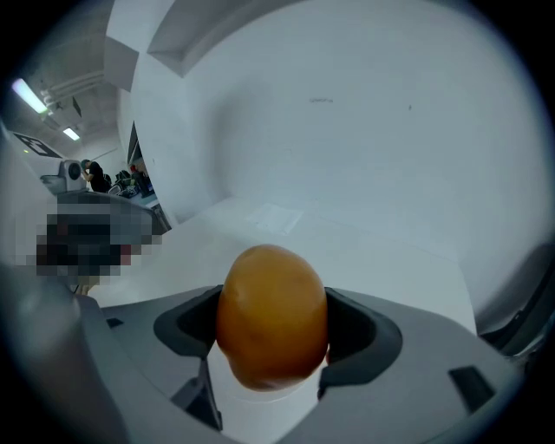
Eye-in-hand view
Taking point [225, 251] as the reference, how far behind it is point [199, 220] in depth in cm? 10.5
What's the distance between point [329, 174] and point [310, 195] in cm? 7.4
Please compute the straight-line distance between point [318, 235] and point [206, 292]. In cm, please. 25.7
